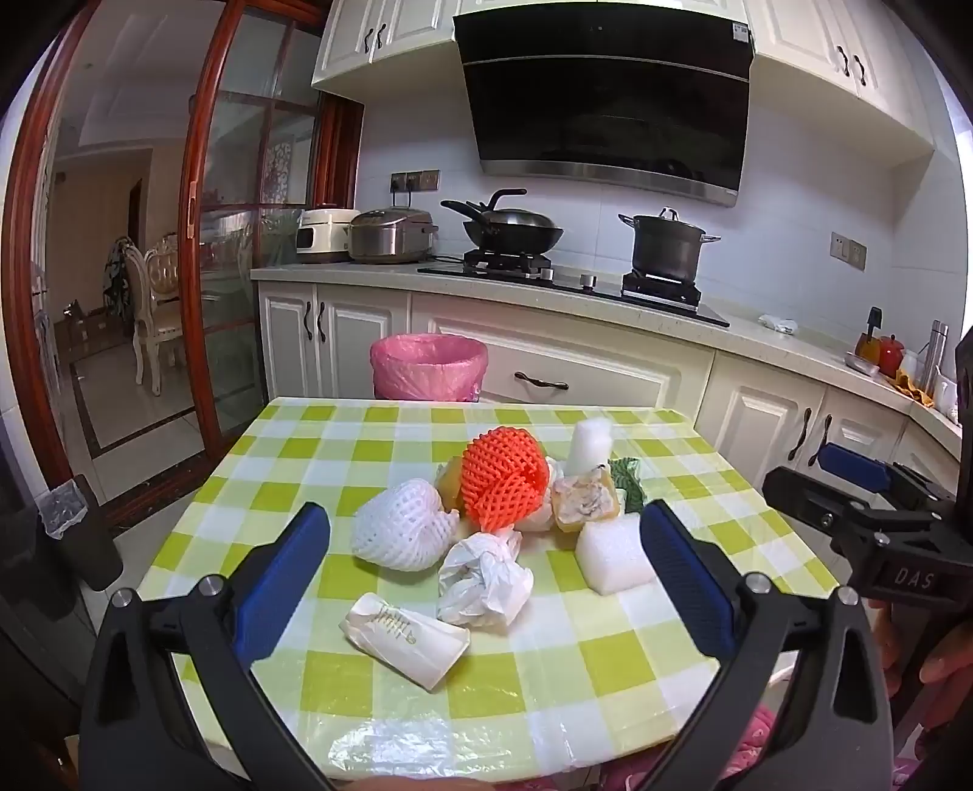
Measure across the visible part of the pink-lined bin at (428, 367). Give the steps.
Actual span ≈ 22.1 cm
Edges: (372, 367), (487, 367)
Span in the image = 487 − 372 = 115 px
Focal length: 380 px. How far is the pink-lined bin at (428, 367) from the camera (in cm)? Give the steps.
Depth = focal length × actual span ÷ span in the image = 380 × 22.1 ÷ 115 = 73.0 cm
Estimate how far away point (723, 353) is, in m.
0.656
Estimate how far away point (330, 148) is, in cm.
139.7
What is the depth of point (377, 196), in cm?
151.5
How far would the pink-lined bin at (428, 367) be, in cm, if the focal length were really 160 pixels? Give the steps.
Depth = focal length × actual span ÷ span in the image = 160 × 22.1 ÷ 115 = 30.7 cm
